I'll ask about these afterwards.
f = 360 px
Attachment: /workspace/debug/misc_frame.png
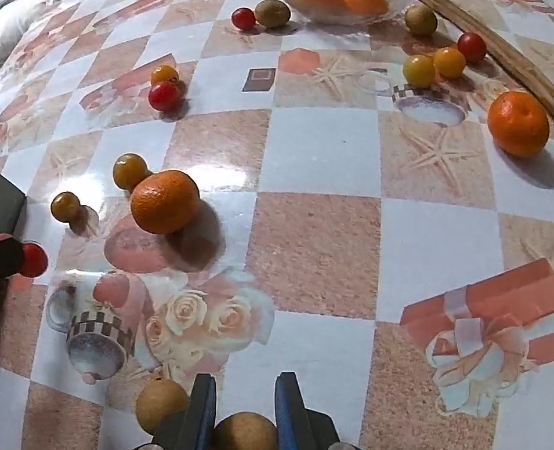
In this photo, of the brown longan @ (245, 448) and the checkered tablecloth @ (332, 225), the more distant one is the checkered tablecloth.
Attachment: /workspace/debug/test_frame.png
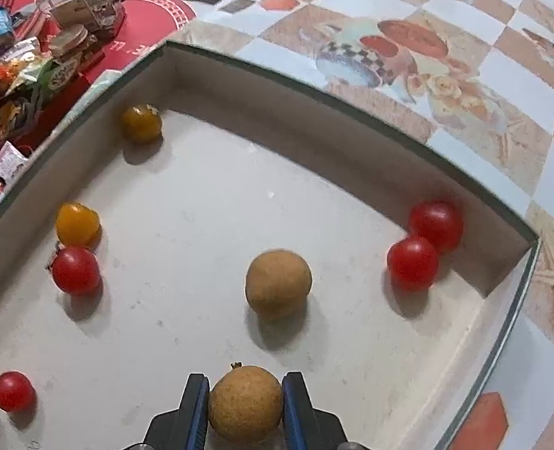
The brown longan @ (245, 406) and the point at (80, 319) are 9.1 cm apart.
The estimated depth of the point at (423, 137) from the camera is 18.0 cm.
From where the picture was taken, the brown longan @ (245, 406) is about 9.9 cm away.
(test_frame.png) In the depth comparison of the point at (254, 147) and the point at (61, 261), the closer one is the point at (61, 261).
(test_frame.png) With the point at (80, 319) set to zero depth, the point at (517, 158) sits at 3.2 cm.
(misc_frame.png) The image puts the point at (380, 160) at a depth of 19.1 cm.
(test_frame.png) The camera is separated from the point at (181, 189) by 16.9 cm.
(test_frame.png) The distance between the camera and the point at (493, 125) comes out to 18.4 cm.
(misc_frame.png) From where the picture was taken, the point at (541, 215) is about 16.0 cm away.
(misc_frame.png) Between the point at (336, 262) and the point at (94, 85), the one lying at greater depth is the point at (94, 85).
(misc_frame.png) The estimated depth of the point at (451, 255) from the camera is 16.0 cm.
